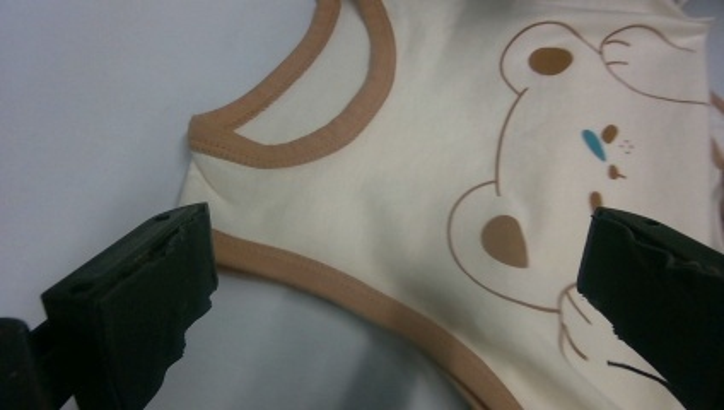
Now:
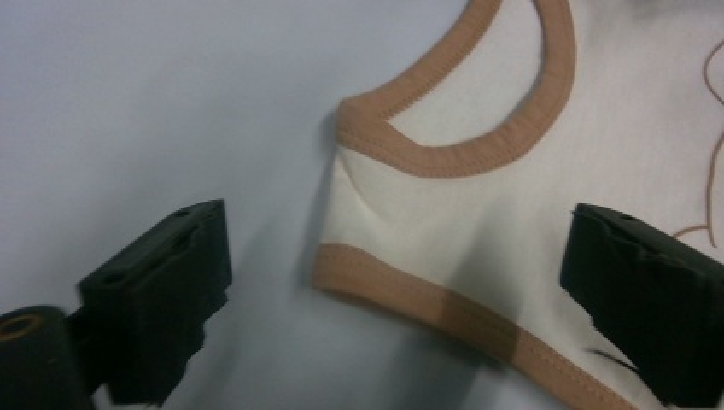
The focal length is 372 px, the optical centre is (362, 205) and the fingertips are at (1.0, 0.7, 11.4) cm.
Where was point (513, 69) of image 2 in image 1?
[344, 78]
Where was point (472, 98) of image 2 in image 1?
[308, 104]
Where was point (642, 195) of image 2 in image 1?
[447, 164]
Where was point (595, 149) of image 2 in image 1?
[409, 133]
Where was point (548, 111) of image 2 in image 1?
[369, 108]
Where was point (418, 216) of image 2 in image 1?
[260, 198]
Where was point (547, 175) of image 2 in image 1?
[368, 156]
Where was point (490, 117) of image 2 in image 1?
[324, 116]
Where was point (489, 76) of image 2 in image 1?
[323, 85]
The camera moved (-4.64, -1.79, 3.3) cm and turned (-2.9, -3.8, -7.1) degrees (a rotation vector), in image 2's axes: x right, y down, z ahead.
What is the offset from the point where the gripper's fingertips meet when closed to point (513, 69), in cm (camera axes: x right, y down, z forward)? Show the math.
In image 1: (344, 78)
Lens distortion: small
Corrected for the turn = (344, 78) rotated by (2.9, 3.8, 7.1) degrees = (386, 57)
Parallax in x = 386 - 513 = -127 px
Pixels from centre = 386 - 362 = 24 px
Depth = (focal length · move right - pixels from centre · move ahead) / parallax = (372 · (-4.64) - 24 · 3.3) / (-127) = (-1726.08 - 79.2) / (-127) = -1805.28 / (-127) = 14.2 cm
Right of the camera = (x - centre x) · depth / focal length = (513 - 362) · 14.2 / 372 = 5.8 cm
Down from the camera = (y - centre y) · depth / focal length = (69 - 205) · 14.2 / 372 = -5.2 cm
Offset = (right, down, depth) - fingertips = (5.8, -5.2, 14.2) - (1.0, 0.7, 11.4) = (4.8, -5.9, 2.8) cm
Between the fingers? no
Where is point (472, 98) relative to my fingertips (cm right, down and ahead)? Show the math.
In image 1: (308, 104)
Lens distortion: small
Corrected for the turn = (308, 104) rotated by (2.9, 3.8, 7.1) degrees = (346, 80)
Parallax in x = 346 - 472 = -126 px
Pixels from centre = 346 - 362 = -16 px
Depth = (focal length · move right - pixels from centre · move ahead) / parallax = (372 · (-4.64) - (-16) · 3.3) / (-126) = (-1726.08 - (-52.8)) / (-126) = -1673.28 / (-126) = 13.3 cm
Right of the camera = (x - centre x) · depth / focal length = (472 - 362) · 13.3 / 372 = 3.9 cm
Down from the camera = (y - centre y) · depth / focal length = (98 - 205) · 13.3 / 372 = -3.8 cm
Offset = (right, down, depth) - fingertips = (3.9, -3.8, 13.3) - (1.0, 0.7, 11.4) = (2.9, -4.5, 1.9) cm
Between the fingers? no
